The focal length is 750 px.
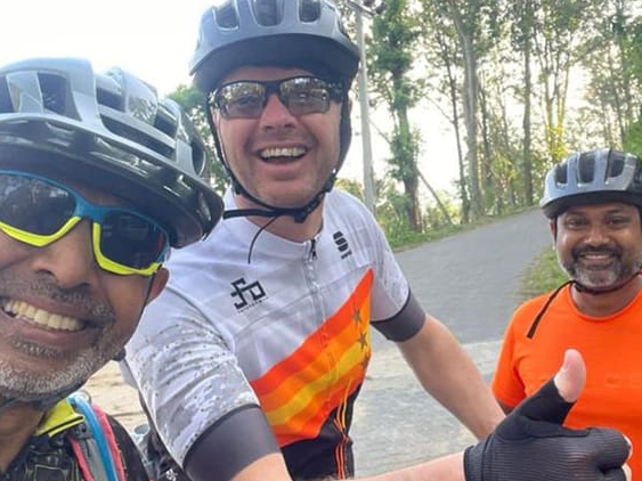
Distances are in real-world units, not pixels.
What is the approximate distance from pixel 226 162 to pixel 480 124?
29.3m

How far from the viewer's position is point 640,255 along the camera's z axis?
90.8 inches

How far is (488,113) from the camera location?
1240 inches

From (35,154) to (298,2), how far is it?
0.85 metres

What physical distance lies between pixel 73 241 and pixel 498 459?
0.80 meters

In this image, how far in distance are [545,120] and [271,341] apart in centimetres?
3213

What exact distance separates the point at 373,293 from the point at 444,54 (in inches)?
1086

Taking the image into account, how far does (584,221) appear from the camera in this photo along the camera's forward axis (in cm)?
243

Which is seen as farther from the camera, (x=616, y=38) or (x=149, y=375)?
(x=616, y=38)

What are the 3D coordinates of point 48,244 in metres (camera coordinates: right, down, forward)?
(-0.46, 0.01, 1.33)

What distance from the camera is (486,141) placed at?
29879mm

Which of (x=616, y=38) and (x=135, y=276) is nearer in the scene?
(x=135, y=276)

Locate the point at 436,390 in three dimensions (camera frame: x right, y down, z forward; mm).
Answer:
(368, 478, 2358)

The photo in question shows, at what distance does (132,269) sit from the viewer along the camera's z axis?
55.8 inches

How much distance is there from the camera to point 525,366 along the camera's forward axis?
2.32 m

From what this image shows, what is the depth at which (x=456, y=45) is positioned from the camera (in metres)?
28.0

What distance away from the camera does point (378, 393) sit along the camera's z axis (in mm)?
7842

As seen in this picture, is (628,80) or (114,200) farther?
(628,80)

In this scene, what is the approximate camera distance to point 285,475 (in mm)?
1364

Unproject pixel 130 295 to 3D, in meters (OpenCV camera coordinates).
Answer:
(-0.35, 0.10, 1.43)

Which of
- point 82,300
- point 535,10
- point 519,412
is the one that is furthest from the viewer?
point 535,10

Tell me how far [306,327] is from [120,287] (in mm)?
572

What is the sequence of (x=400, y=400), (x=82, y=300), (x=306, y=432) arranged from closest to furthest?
(x=82, y=300)
(x=306, y=432)
(x=400, y=400)
